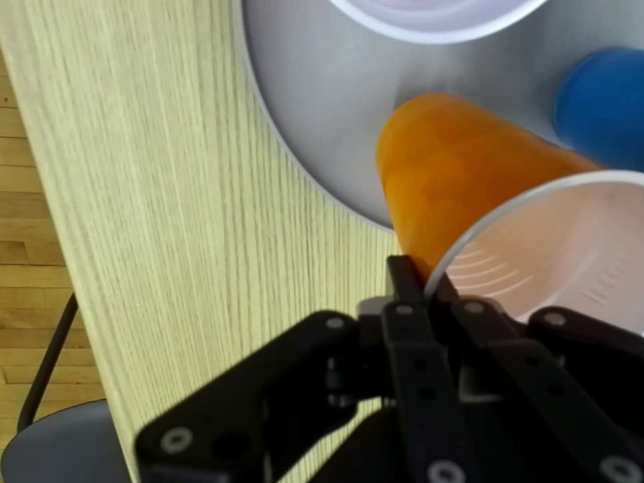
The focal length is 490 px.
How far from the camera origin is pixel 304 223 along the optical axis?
30.4 cm

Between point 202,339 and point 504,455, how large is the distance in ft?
0.917

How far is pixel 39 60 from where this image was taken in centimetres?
25.5

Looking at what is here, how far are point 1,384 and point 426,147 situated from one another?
4.767 ft

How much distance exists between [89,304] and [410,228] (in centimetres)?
24.0

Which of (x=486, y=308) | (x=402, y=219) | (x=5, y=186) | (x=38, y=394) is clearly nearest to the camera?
(x=486, y=308)

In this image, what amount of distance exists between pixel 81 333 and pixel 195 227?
1071 millimetres

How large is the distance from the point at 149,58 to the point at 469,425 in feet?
0.794

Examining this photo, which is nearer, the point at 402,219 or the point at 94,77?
the point at 402,219

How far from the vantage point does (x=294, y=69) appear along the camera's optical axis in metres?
0.258

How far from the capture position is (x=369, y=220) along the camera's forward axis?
0.959ft

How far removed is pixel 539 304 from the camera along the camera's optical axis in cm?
19.9

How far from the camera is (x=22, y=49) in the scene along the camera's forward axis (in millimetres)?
252

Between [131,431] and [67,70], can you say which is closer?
[67,70]

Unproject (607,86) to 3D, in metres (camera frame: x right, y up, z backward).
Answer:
(0.136, 0.074, -0.235)

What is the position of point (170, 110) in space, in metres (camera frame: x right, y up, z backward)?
(-0.083, 0.072, -0.270)

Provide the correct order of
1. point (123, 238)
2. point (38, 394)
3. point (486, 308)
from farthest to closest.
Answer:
1. point (38, 394)
2. point (123, 238)
3. point (486, 308)

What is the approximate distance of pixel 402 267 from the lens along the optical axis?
0.158 meters

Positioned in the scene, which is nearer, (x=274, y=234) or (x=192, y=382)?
(x=274, y=234)

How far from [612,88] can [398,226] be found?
0.132 m

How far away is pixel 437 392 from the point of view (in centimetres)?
9.1

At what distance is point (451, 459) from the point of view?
0.240 feet

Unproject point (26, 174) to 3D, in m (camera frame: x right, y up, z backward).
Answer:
(-0.619, 0.140, -1.033)
